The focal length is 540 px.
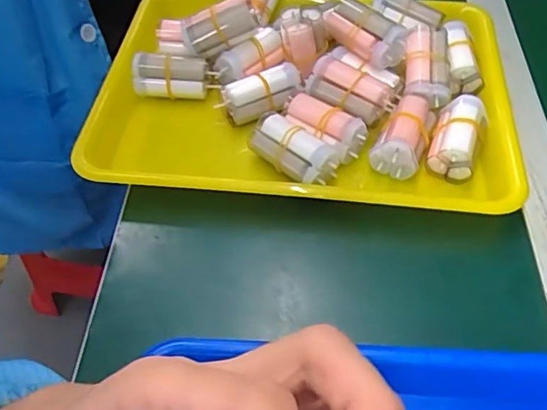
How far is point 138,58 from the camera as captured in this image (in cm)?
45.6

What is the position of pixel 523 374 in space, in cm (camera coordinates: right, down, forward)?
(13.9, 9.4, 29.9)

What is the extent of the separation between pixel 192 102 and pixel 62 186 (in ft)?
1.108

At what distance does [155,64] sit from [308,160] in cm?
16.7

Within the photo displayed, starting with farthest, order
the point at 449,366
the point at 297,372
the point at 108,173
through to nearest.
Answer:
the point at 108,173
the point at 449,366
the point at 297,372

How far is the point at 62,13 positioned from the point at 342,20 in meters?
0.345

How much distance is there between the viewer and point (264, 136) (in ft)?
1.344

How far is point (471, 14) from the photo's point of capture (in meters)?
0.501

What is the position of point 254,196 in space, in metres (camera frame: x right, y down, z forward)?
(-0.014, -0.007, 0.413)

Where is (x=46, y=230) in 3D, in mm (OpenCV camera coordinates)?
(-348, 39, 818)

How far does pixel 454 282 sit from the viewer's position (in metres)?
0.398

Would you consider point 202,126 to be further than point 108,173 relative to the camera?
Yes

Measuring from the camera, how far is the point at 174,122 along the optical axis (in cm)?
48.8

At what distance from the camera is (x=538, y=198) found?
40.2 cm

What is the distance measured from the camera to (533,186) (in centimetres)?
41.2

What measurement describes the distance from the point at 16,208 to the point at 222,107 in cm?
47.3

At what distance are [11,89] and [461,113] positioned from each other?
1.726 ft

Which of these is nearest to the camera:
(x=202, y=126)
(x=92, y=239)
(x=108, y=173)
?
(x=108, y=173)

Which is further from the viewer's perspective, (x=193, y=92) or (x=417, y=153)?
(x=193, y=92)

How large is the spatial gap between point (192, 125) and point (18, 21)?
0.282 m

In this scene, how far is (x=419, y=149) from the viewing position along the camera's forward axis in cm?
41.4

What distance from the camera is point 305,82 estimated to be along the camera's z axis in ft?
1.456

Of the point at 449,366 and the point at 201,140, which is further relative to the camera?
the point at 201,140
